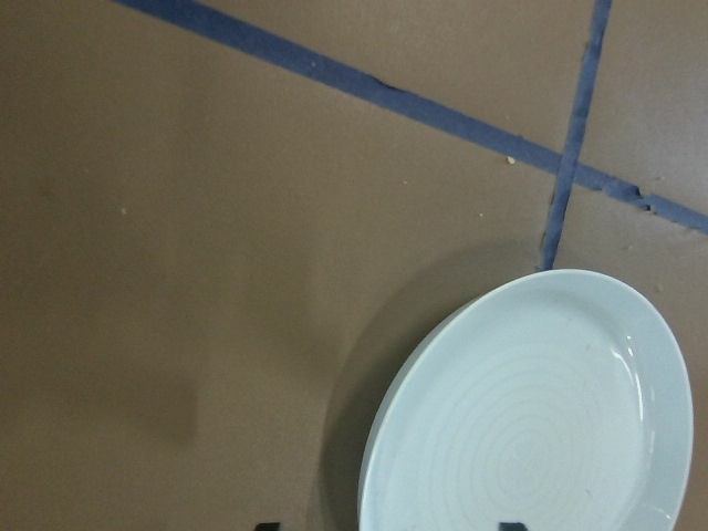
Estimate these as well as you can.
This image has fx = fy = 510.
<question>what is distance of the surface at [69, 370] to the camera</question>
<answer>16.1 cm</answer>
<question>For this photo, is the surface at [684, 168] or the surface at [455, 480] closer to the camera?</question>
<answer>the surface at [455, 480]</answer>
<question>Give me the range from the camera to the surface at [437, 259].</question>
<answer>21.2 cm</answer>
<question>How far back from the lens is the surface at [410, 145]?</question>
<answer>20.3 cm</answer>
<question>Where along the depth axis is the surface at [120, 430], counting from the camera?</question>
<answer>16.9 cm</answer>
